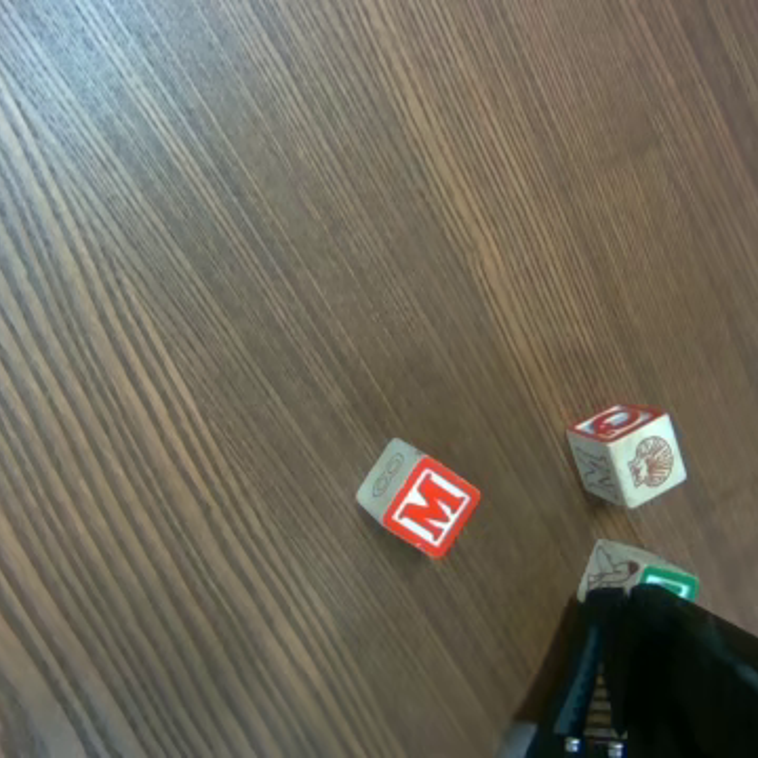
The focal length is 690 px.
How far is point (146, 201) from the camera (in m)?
0.246
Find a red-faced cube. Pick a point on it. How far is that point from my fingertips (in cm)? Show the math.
Where the fingertips would meet: at (286, 621), depth ≈ 9.5 cm
Red-faced cube: at (413, 493), depth ≈ 25.0 cm
Forward = object depth - fingertip depth = 25.0 - 9.5 = 15.5 cm
Right of the fingertips ≈ 4.5 cm
Down from the fingertips ≈ 0.8 cm
Total distance = sqrt(forward^2 + right^2 + down^2) = sqrt(15.5^2 + 4.5^2 + 0.8^2) = 16.2 cm
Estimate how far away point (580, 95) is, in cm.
27.6
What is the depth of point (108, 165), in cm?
24.2
